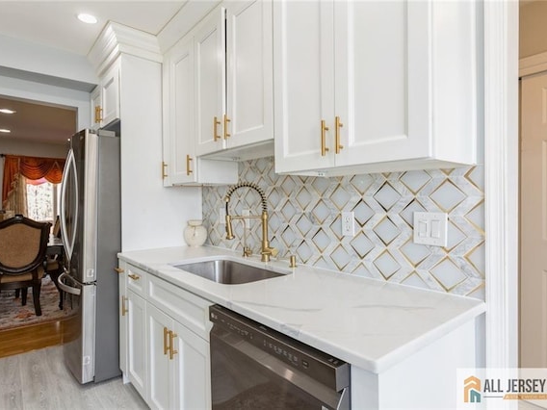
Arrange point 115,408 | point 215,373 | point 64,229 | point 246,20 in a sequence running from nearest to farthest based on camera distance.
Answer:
point 215,373 < point 246,20 < point 115,408 < point 64,229

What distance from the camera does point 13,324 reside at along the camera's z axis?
339cm

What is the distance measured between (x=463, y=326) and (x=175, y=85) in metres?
2.14

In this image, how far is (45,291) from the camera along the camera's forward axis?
4762mm

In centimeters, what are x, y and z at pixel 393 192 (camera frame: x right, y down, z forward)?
(49, -5, 139)

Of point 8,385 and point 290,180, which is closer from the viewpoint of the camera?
point 290,180

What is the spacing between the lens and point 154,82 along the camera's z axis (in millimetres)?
2483

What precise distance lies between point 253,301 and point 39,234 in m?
3.54

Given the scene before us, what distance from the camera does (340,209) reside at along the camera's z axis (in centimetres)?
160

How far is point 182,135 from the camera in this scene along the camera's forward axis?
225 centimetres

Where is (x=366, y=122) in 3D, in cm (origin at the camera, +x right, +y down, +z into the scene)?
(31, -27, 112)

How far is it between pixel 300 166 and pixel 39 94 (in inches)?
104

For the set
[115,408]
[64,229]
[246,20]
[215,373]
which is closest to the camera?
[215,373]

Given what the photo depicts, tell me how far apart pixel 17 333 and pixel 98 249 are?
6.09 feet

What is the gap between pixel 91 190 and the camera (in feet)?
7.15

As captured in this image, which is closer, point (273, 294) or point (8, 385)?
point (273, 294)

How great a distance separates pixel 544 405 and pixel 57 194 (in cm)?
828

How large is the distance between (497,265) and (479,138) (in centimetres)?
42

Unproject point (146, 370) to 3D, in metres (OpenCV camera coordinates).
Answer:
(-0.70, 0.91, 1.86)

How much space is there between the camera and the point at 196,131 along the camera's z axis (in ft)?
6.83

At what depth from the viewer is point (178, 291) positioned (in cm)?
154

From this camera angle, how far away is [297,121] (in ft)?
4.48

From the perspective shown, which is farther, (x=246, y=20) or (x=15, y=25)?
(x=15, y=25)
